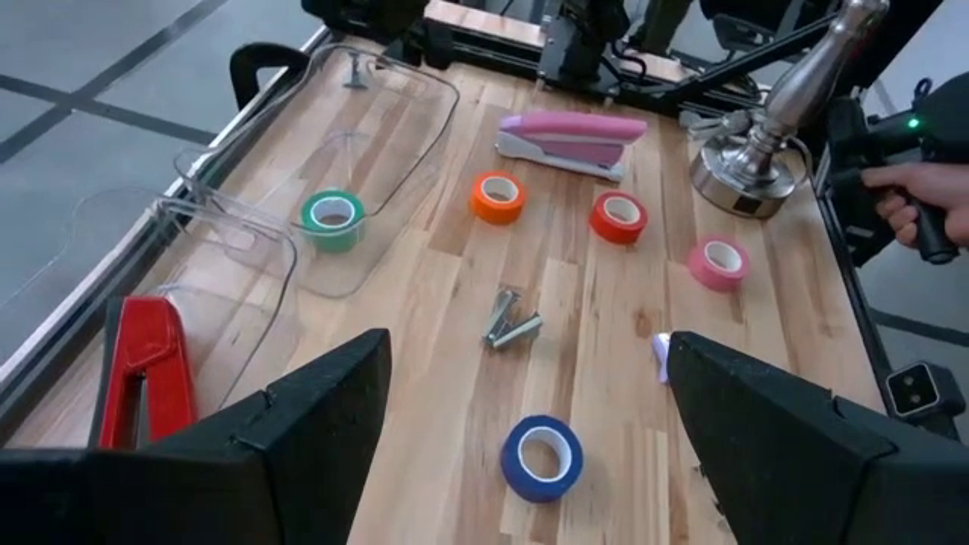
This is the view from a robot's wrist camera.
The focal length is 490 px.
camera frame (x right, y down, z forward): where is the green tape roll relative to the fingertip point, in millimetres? (-169, -82, 386)
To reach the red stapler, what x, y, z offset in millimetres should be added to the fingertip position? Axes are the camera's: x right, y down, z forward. (-246, 69, 225)
